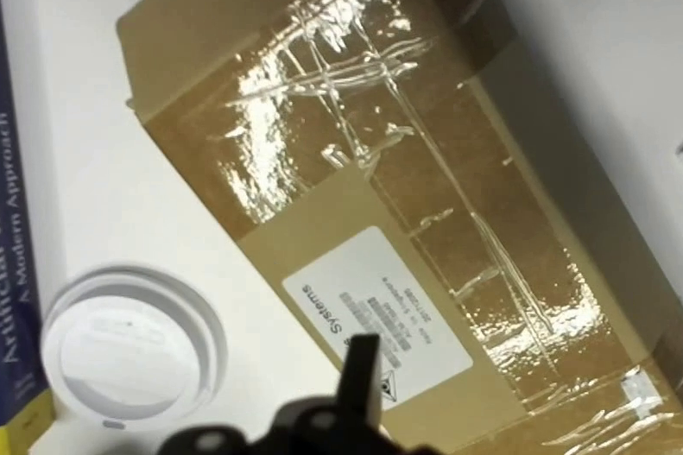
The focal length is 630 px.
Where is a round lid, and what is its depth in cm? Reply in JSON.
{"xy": [132, 333], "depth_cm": 30.5}
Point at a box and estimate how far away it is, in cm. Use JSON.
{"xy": [346, 106], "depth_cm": 22.8}
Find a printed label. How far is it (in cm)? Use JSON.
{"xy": [358, 294], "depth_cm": 25.8}
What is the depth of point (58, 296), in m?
0.315
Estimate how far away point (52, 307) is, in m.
0.316
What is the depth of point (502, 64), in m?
0.245
